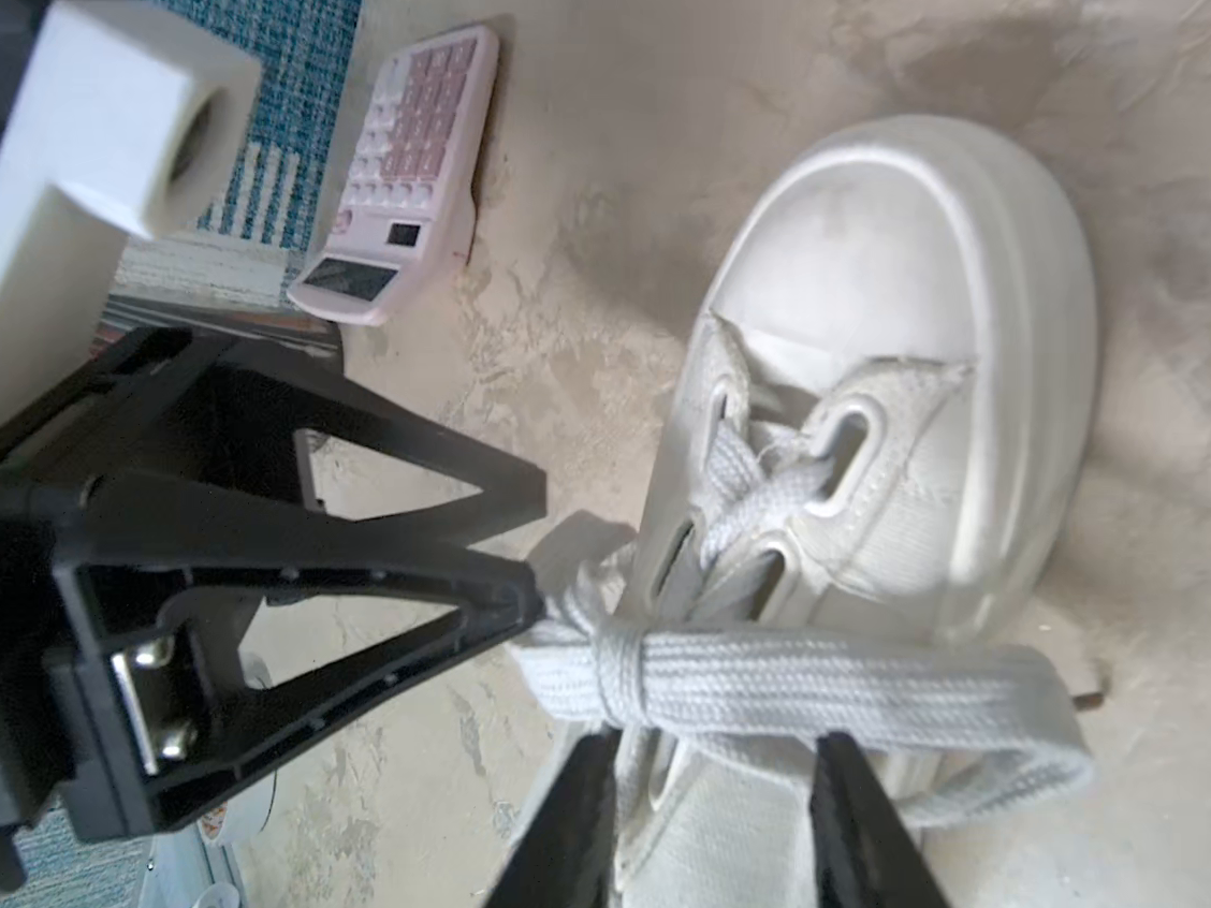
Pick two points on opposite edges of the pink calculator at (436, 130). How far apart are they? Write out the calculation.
Actual size ≈ 14.5 cm
Edge pixels: (356, 324), (481, 25)
Size in the image = √((481 - 356)² + (324 - 25)²) = 324 px
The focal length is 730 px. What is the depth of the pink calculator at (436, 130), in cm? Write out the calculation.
Depth = focal length · actual size / size in the image = 730 · 14.5 / 324 = 32.7 cm
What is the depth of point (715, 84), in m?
0.25
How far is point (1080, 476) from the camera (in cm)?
16.3
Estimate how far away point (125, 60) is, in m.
0.11
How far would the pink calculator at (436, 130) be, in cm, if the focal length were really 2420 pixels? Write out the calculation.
Depth = focal length · actual size / size in the image = 2420 · 14.5 / 324 = 108.3 cm
